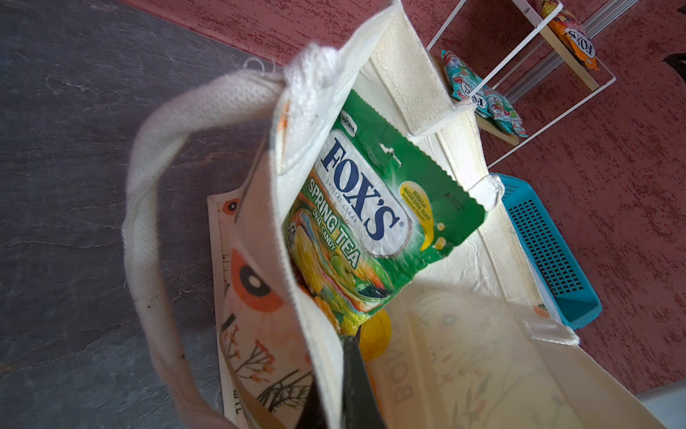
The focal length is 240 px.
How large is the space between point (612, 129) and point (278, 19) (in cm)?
84.3

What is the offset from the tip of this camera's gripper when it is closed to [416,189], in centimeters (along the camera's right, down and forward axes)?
(3.8, -6.2, 2.4)

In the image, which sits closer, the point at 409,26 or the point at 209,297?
the point at 409,26

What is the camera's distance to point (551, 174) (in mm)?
707

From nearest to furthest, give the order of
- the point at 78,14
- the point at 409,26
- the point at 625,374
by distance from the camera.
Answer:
the point at 409,26 < the point at 78,14 < the point at 625,374

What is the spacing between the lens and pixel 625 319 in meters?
0.572

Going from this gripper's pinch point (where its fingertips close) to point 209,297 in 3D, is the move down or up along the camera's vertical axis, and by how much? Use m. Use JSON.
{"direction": "down", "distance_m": 0.042}

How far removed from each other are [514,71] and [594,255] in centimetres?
53.4

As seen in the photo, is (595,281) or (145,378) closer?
(145,378)

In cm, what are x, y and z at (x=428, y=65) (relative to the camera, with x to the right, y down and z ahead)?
(6.0, -9.4, 16.5)

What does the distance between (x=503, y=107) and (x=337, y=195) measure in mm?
650

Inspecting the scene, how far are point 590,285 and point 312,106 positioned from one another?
34.08 inches

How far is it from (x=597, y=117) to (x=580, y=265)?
1.212 ft

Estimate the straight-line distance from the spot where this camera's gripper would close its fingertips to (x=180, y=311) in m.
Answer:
0.247

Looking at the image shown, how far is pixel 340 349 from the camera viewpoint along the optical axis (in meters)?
0.075

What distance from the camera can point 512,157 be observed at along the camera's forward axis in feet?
2.616

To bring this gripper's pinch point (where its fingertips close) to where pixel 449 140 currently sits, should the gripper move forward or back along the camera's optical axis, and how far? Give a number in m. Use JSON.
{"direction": "forward", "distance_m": 0.109}

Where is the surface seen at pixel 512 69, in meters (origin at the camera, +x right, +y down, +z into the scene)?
(0.507, -0.395, 0.708)

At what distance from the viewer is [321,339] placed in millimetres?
68

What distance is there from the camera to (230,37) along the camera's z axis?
19.76 inches

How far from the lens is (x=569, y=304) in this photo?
620 mm

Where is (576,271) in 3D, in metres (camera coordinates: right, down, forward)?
(0.618, 0.143, 0.628)

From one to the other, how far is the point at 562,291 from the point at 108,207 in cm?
95.6

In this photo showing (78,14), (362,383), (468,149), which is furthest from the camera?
(78,14)

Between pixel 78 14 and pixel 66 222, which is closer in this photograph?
pixel 66 222

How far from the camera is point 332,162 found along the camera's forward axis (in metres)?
0.145

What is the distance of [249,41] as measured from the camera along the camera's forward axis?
51.8cm
